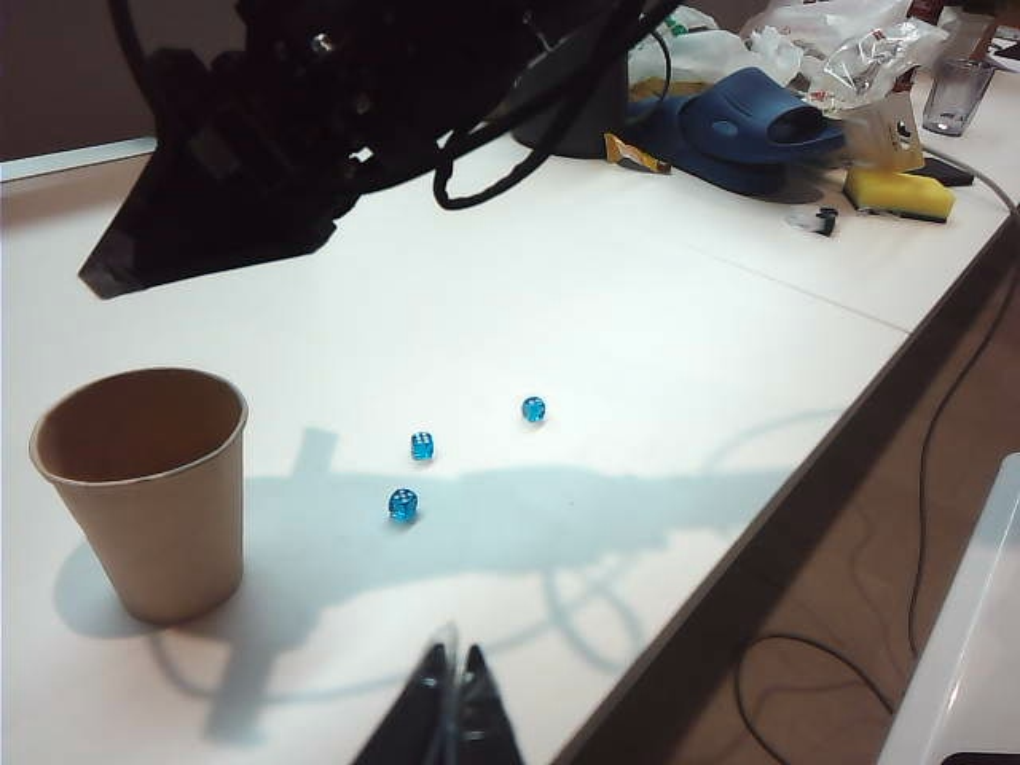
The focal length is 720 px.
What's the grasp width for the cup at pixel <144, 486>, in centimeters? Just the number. 6.9
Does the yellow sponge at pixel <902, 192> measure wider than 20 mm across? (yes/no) Yes
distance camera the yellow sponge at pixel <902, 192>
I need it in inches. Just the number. 32.9
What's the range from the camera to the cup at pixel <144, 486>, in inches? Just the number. 10.2
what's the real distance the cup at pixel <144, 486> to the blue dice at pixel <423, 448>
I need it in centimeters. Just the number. 17.7
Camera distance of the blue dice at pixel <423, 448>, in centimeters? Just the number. 41.8
